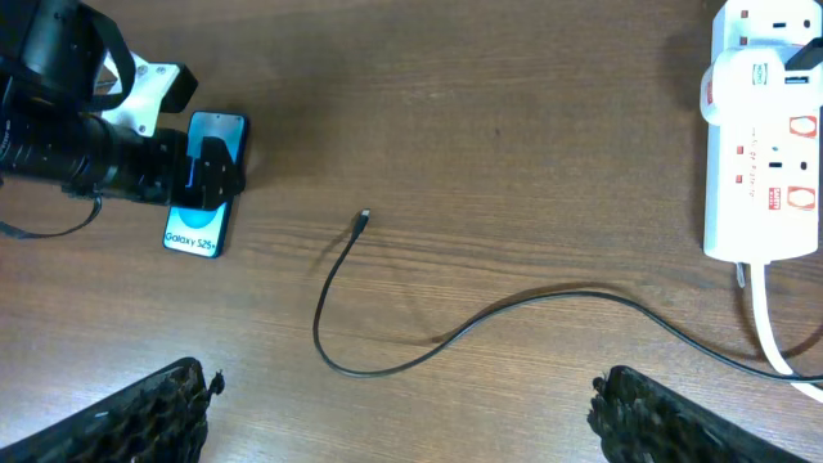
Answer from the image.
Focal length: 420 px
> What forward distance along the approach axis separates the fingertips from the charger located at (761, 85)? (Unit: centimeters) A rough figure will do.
About 23 centimeters
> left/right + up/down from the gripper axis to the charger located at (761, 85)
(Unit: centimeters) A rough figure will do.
Right 24 centimeters; up 4 centimeters
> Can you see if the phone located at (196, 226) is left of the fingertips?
Yes
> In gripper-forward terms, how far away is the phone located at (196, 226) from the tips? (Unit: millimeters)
About 337 millimeters
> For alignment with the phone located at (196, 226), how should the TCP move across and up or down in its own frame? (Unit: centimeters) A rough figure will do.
Left 23 centimeters; down 11 centimeters
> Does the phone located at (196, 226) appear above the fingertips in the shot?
Yes
